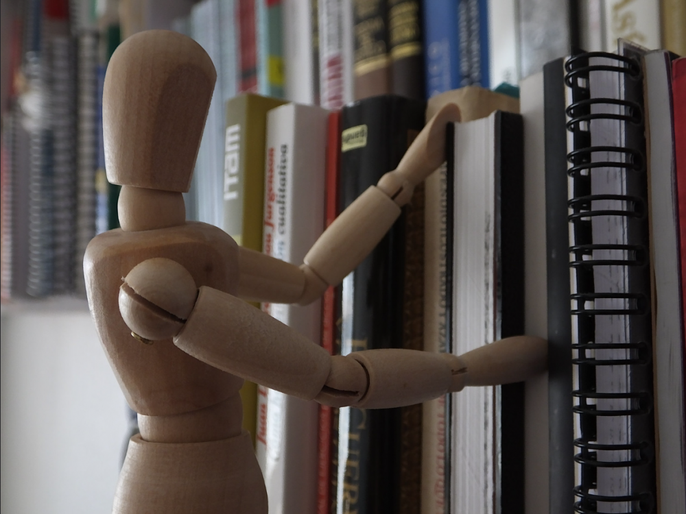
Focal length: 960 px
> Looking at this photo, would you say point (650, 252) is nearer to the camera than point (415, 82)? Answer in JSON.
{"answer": true}
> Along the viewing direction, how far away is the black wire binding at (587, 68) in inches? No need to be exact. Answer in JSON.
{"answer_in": 15}
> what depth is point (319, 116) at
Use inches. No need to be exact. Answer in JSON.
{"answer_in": 20}
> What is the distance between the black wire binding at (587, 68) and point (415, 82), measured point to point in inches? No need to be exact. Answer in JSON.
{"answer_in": 7}
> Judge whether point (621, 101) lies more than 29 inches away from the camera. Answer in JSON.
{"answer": false}
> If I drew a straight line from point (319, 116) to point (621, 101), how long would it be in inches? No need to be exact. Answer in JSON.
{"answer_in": 7}
